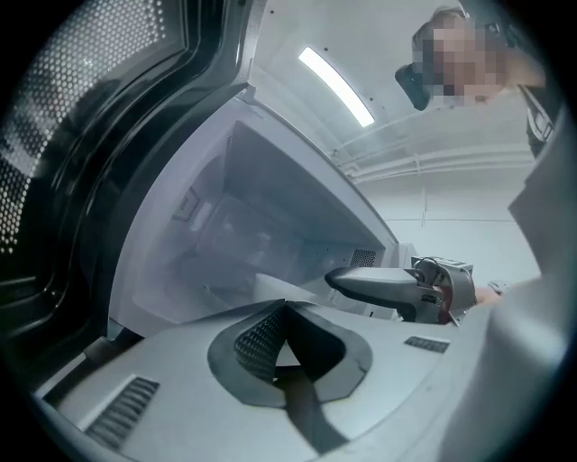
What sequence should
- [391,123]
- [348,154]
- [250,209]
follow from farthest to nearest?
[348,154]
[391,123]
[250,209]

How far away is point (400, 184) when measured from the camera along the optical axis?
198.9 centimetres

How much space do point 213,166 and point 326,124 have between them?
2.935 metres

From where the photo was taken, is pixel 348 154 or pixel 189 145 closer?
pixel 189 145

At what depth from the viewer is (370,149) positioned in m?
2.228

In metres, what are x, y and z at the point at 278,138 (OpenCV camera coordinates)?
(-0.010, -0.090, 0.116)

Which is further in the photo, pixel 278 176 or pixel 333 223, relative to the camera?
pixel 333 223

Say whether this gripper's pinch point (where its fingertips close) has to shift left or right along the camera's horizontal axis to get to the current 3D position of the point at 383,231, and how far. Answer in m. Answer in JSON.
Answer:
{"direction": "right", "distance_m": 0.151}

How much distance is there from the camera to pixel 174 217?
16.7 centimetres

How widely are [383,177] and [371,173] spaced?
0.740 ft

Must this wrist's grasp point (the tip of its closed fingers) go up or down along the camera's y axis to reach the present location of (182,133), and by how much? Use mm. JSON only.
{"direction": "up", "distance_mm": 118}

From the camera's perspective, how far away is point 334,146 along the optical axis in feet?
8.332

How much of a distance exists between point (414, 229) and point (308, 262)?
207.9 centimetres

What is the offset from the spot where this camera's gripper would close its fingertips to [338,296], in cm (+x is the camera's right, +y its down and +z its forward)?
(8.8, 7.2, 13.1)

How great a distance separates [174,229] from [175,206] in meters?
0.139

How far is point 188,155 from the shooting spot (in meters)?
0.079

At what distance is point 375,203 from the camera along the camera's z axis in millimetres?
2259

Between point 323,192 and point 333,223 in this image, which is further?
point 333,223

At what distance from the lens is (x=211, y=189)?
9.49 inches

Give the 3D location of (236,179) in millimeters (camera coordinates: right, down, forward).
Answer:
(-95, -97, 232)

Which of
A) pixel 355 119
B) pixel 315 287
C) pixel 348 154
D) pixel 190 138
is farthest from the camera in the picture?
pixel 348 154

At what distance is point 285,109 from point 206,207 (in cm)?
305.7

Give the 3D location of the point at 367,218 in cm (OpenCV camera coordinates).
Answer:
(11.3, -1.8, 18.0)

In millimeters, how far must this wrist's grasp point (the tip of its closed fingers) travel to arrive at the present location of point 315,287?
211

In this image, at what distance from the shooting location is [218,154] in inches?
4.85

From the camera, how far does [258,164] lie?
15.9 centimetres

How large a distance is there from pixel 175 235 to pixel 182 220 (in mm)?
30
